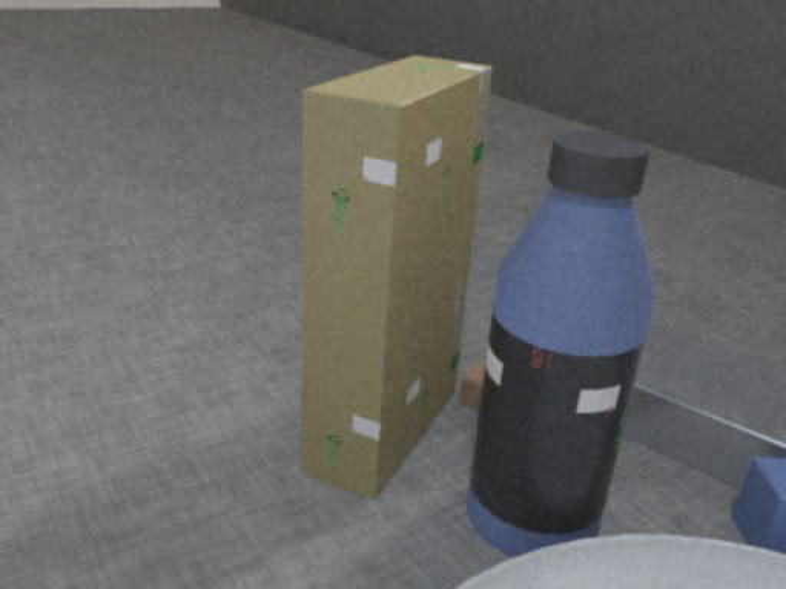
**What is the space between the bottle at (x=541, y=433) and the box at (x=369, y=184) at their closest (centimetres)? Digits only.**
3.2

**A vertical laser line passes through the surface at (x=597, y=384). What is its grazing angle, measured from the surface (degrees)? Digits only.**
0

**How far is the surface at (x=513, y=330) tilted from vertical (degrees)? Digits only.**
1

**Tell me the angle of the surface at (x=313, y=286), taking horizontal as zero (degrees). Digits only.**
90

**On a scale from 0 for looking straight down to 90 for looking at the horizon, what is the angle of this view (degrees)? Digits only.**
63

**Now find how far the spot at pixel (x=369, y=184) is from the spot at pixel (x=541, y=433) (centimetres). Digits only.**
10.3

